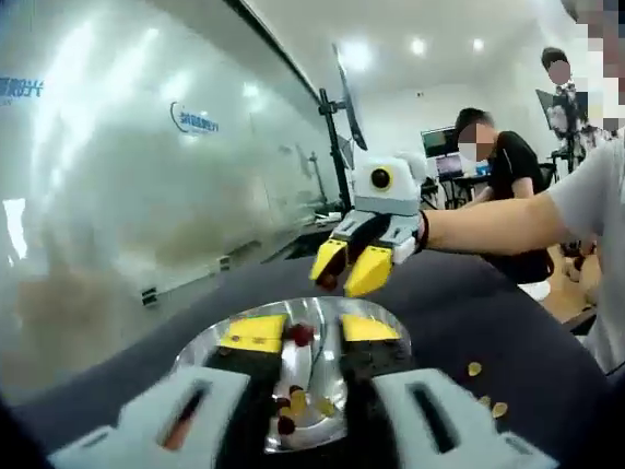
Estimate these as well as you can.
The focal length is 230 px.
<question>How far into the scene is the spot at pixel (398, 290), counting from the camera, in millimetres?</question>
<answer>428 millimetres</answer>
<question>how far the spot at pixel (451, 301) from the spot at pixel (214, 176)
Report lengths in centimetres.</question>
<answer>77.0 centimetres</answer>
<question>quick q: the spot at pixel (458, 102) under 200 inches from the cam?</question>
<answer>yes</answer>
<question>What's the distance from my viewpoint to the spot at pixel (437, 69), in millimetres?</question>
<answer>2254 millimetres</answer>
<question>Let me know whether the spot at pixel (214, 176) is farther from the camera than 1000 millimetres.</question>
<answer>no</answer>
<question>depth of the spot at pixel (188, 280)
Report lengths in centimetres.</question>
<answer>58.8 centimetres</answer>
